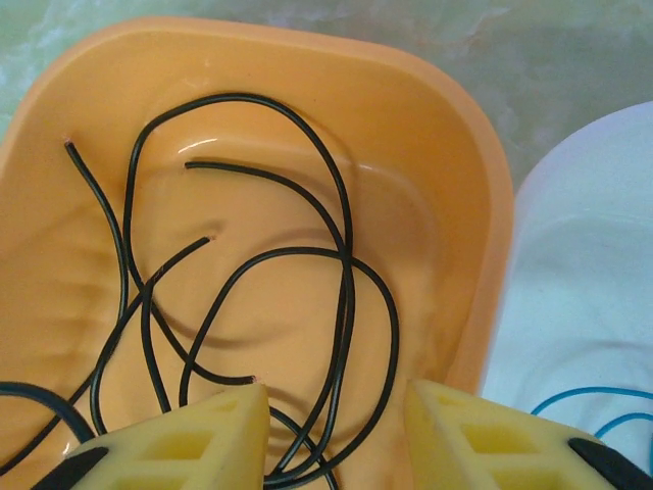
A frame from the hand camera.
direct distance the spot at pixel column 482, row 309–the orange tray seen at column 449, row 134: 5 cm
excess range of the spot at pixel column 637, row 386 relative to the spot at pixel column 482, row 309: 5 cm
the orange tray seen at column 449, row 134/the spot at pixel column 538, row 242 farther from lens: The spot at pixel column 538, row 242
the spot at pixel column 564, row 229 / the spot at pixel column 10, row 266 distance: 21 cm
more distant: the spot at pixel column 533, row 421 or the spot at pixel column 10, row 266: The spot at pixel column 10, row 266
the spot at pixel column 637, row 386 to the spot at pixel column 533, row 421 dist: 11 cm
